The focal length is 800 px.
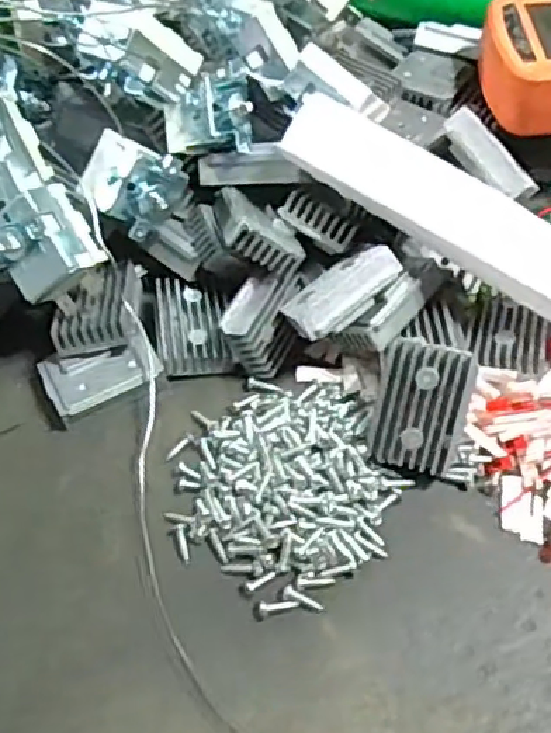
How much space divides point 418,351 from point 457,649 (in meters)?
0.10

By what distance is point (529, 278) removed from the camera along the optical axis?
293 millimetres

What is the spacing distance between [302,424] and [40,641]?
0.12m

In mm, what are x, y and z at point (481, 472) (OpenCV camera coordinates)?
(77, 40, 300)

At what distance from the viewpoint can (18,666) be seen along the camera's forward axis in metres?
0.26

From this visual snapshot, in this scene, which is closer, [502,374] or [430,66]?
[502,374]

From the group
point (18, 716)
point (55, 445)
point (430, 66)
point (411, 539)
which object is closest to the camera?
point (18, 716)

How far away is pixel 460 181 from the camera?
0.30 metres

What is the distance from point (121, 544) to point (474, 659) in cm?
12.8

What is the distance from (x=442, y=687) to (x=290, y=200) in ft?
0.63

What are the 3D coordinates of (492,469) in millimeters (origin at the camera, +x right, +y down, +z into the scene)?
(81, 39, 300)

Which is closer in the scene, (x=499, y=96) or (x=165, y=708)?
(x=165, y=708)

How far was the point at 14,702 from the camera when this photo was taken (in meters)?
0.25

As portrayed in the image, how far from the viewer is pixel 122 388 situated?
317 millimetres

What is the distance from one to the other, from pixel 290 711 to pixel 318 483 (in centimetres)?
7.8

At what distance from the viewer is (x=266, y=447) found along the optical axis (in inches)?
12.00

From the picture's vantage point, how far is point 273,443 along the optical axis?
30.5cm

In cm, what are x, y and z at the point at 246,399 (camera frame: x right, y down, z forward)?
(-1.2, 1.3, 32.3)

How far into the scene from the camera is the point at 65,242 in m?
0.30

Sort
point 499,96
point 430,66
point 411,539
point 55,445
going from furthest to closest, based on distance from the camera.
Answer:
point 430,66
point 499,96
point 55,445
point 411,539

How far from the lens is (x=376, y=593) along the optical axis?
0.27m

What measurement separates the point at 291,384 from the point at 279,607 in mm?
95
